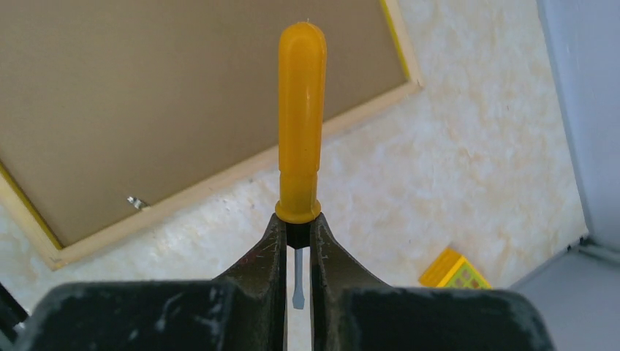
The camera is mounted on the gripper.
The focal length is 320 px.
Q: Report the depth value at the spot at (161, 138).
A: around 32.2 cm
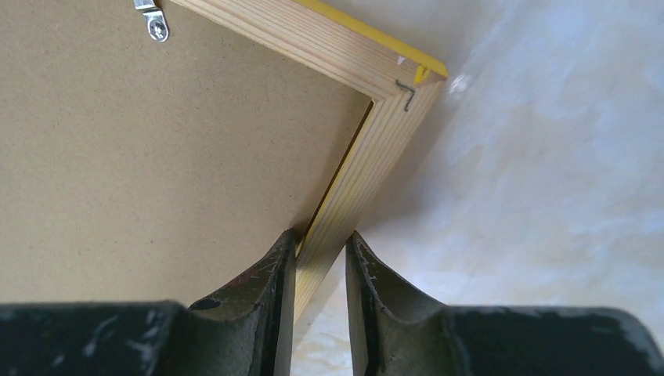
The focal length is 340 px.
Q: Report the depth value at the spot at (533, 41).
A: around 10.4 cm
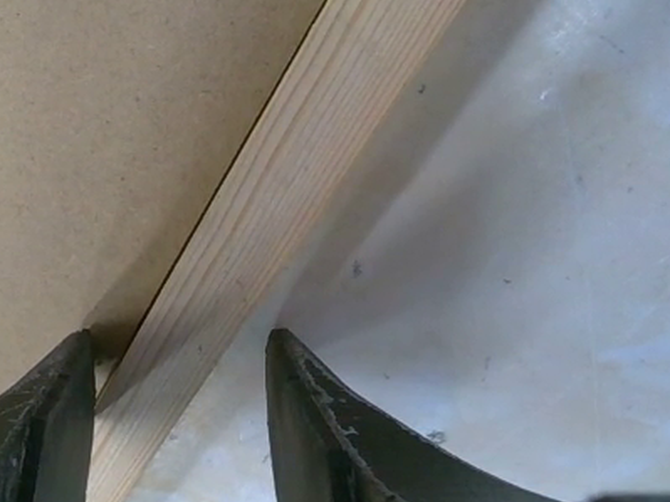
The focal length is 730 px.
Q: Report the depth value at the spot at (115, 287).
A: around 13.7 cm
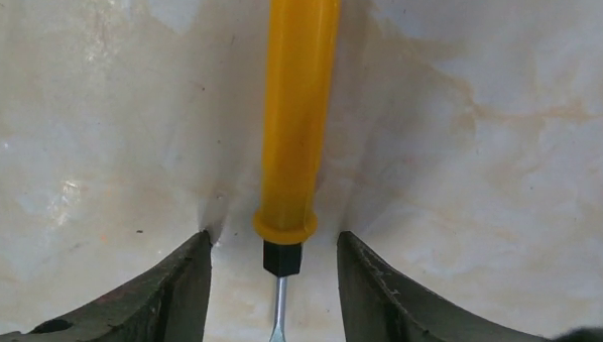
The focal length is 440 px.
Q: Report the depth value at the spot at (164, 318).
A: around 8.4 cm
